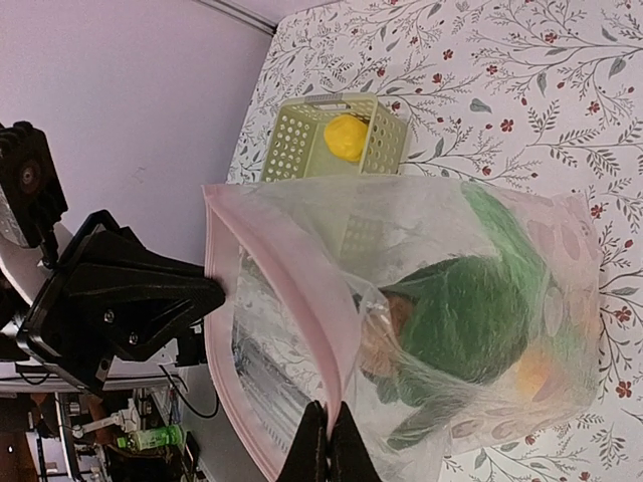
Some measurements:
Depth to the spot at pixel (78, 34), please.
505 millimeters
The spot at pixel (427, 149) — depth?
421 millimeters
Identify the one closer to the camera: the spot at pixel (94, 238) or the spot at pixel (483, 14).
the spot at pixel (94, 238)
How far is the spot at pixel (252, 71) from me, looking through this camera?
806 millimeters
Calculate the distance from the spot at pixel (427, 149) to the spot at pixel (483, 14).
216 millimeters
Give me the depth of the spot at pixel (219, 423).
732 millimeters
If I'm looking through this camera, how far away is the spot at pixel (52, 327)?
126 millimeters
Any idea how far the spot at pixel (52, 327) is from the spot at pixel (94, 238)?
54 millimeters
